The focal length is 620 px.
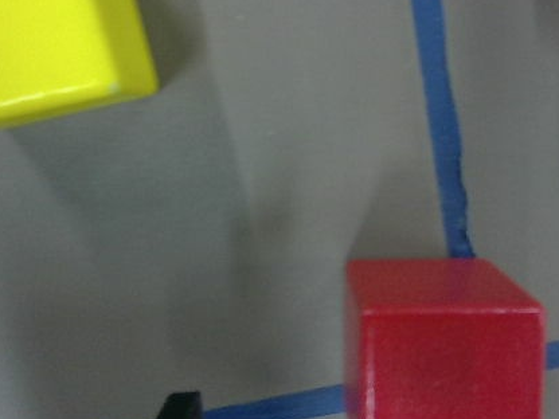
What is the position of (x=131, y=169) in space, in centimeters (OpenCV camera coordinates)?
(-4.6, -1.2, 19.8)

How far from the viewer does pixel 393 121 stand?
0.195 meters

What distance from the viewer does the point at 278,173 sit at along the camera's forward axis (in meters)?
0.198

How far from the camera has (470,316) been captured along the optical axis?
0.520ft

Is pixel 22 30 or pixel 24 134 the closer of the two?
pixel 22 30

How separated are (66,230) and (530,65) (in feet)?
0.510

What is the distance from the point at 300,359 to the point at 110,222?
0.248 ft

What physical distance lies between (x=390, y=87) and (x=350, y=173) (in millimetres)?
30

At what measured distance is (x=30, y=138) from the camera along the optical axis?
197 millimetres

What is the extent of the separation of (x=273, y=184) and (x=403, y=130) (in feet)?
0.148

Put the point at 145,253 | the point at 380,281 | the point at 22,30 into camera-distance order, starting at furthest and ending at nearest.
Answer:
the point at 145,253 → the point at 380,281 → the point at 22,30

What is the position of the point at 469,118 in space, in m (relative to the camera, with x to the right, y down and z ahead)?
(0.061, -0.029, 0.195)

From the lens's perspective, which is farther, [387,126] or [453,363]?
[387,126]

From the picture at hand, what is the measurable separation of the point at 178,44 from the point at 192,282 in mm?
75

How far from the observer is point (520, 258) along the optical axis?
0.204 metres

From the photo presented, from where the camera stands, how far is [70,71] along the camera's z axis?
0.474 ft

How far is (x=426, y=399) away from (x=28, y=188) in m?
0.133

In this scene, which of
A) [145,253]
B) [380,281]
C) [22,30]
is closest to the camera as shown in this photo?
[22,30]

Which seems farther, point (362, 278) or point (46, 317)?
point (46, 317)

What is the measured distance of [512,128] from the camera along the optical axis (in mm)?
195

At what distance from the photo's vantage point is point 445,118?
195 mm

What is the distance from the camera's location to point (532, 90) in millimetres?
193

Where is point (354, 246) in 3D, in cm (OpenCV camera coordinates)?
(2.4, 1.2, 20.3)
